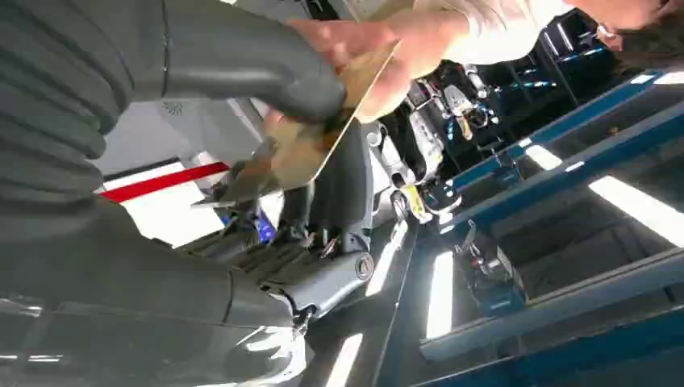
Q1. How far is the spot at 465,93 away from the spot at 466,264? Answer in feet. Leave out the unit.
A1. 8

Q2. How far does the spot at 413,167 sit from the spot at 492,282? Answer in feet. Leave out the unit.
A2. 3

Q3. Tell me the distance from the viewpoint to the spot at 492,282. Answer in feet. Leave out the unit.
A3. 7

Q4. From the camera, how far is the spot at 413,167? Answer in feet. Leave out the unit.
A4. 7

Q5. Distance of the spot at 465,93 from the lens? Answer in feet. Leave out the unit.
A5. 13

Q6. I'd like the distance from the camera to the spot at 519,326. Answer in feet. Leave out the unit.
A6. 7

Q7. The spot at 493,322 is how far from the camera? Answer in feet. Leave out the unit.
A7. 7

Q8. Range to the spot at 466,264? Answer in feet. Leave out the unit.
A8. 8

